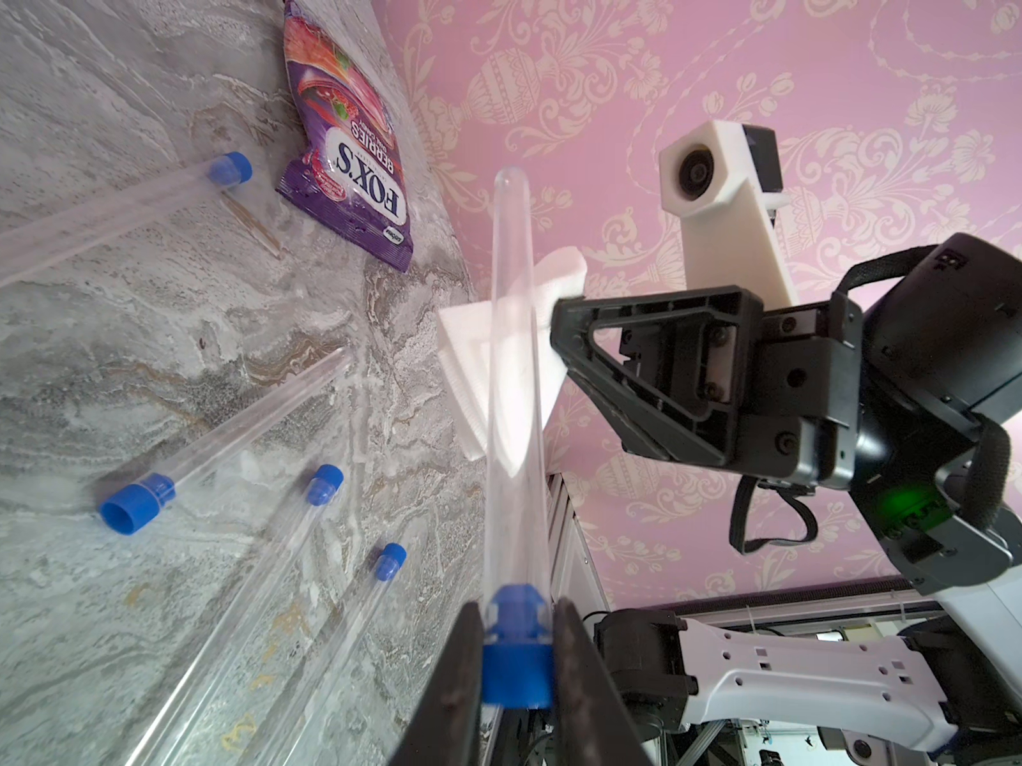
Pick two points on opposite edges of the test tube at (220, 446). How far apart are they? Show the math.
Actual span ≈ 15.7 cm
Edges: (107, 524), (351, 357)
Span in the image = √((351 − 107)² + (524 − 357)²) = 296 px
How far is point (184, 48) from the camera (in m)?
0.250
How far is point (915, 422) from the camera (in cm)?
21.4
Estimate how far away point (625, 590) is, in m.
0.765
